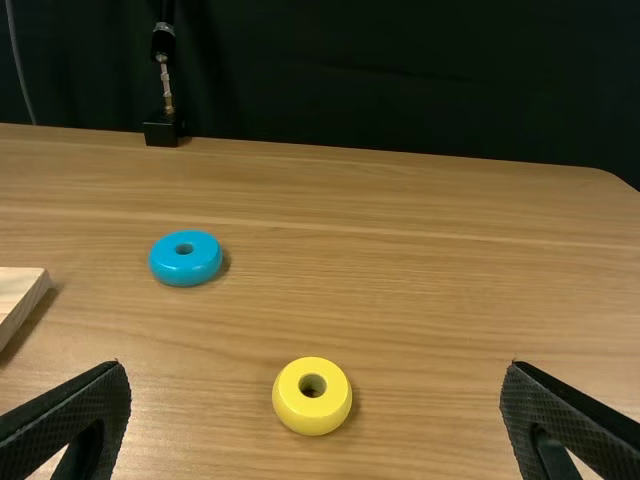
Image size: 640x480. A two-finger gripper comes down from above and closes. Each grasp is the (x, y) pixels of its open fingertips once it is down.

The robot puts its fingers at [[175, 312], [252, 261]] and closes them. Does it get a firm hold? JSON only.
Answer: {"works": false, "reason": "misses"}

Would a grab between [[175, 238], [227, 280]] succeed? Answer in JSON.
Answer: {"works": true}

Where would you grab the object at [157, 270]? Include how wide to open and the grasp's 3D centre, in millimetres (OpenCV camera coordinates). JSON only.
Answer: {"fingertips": [[137, 271], [233, 256]], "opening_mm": 83, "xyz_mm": [-113, 20, 347]}

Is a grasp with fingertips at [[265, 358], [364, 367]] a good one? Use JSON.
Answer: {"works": false, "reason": "slips"}

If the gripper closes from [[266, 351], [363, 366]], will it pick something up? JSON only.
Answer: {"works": false, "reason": "slips"}

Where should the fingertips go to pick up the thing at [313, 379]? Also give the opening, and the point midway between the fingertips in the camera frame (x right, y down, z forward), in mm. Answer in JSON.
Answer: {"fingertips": [[256, 396], [366, 410]], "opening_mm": 70, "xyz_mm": [-2, 102, 244]}

